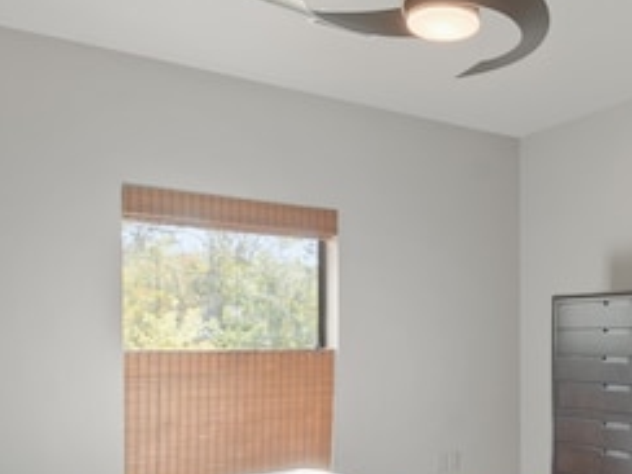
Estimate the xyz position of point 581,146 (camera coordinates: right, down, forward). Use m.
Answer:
(1.76, -0.61, 4.64)

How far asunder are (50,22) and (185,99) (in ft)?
2.23

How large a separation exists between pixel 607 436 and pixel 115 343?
2.62m

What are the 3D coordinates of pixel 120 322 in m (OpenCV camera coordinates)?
(-0.95, 0.46, 3.98)

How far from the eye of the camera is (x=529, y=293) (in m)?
4.97

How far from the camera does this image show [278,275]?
4472 mm

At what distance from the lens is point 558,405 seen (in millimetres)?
3941

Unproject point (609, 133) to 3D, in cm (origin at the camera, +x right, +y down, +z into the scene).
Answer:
(186, -67, 441)

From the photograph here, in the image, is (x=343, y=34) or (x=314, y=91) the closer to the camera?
(x=343, y=34)

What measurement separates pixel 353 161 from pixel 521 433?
2224mm

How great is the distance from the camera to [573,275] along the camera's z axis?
4579 mm

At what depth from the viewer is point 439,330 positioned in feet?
15.6

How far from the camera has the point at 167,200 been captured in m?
4.12

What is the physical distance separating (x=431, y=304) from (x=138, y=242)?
5.90 feet

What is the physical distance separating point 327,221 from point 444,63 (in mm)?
1178

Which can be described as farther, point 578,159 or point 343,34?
point 578,159

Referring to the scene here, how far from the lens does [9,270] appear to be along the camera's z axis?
3.84 m

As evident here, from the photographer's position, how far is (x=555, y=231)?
15.7ft

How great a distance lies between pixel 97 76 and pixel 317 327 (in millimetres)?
1749

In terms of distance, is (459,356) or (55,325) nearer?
(55,325)

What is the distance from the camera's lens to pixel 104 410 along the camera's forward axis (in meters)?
3.88
